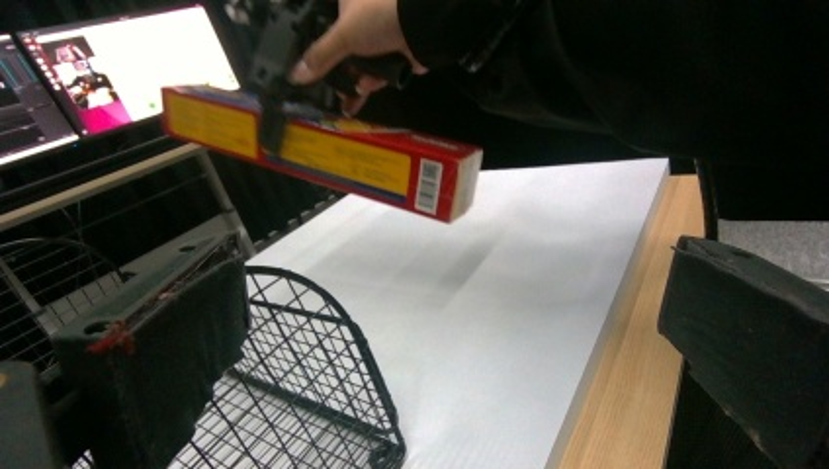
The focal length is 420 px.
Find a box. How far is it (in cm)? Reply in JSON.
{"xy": [407, 169], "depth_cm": 32.4}
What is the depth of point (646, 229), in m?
0.417
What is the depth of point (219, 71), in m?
1.553
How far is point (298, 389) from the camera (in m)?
0.338
